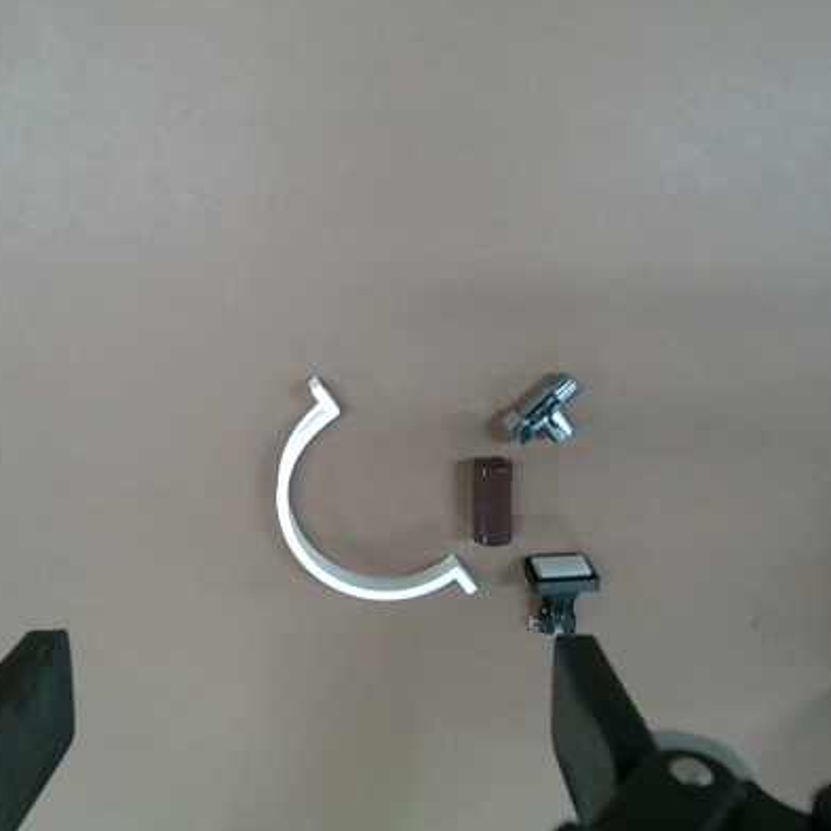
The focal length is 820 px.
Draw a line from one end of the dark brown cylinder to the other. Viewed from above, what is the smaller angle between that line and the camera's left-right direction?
About 90°

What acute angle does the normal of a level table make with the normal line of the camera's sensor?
About 17°

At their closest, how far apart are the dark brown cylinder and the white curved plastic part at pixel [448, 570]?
About 1.9 cm

